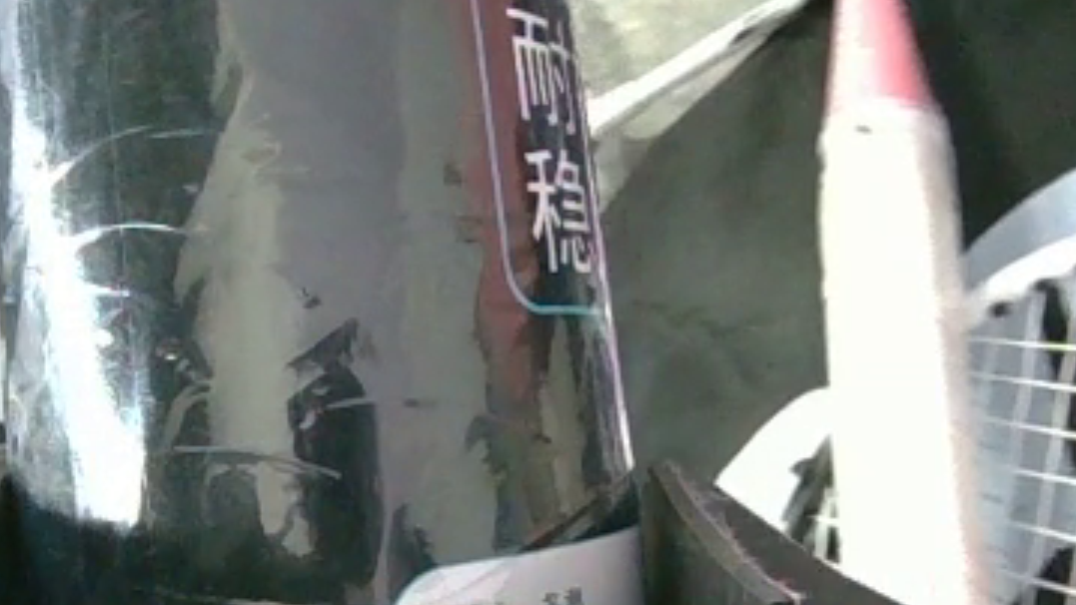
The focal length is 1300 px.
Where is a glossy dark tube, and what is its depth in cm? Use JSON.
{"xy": [307, 408], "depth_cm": 11.1}
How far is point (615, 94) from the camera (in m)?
0.371
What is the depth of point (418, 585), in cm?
11.0
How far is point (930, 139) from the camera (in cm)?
26.3
